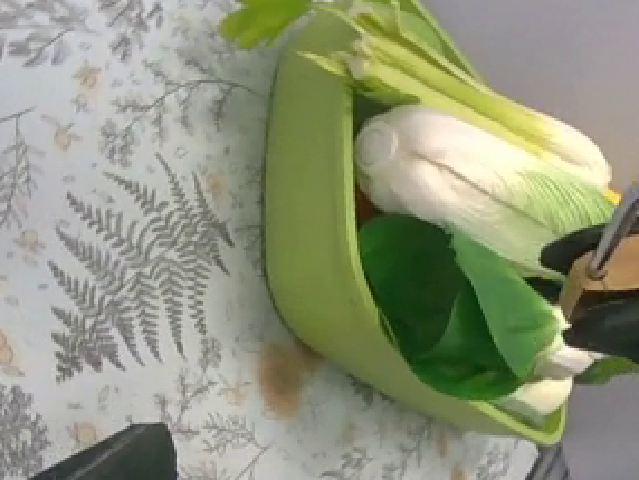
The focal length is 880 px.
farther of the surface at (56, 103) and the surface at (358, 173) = The surface at (358, 173)
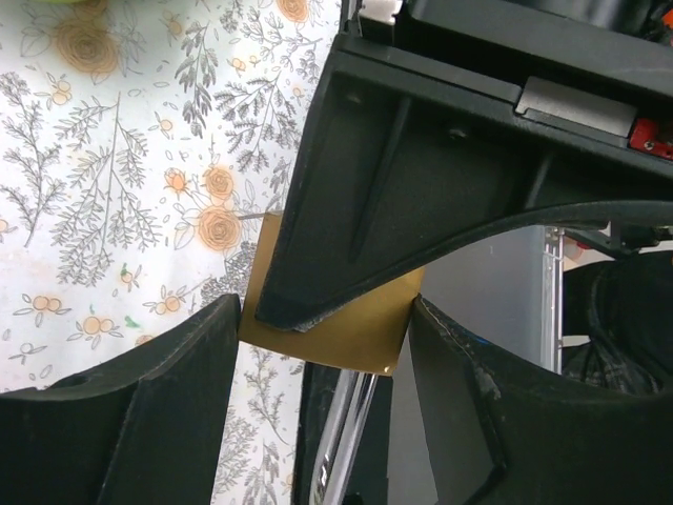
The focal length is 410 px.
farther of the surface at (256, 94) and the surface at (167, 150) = The surface at (256, 94)
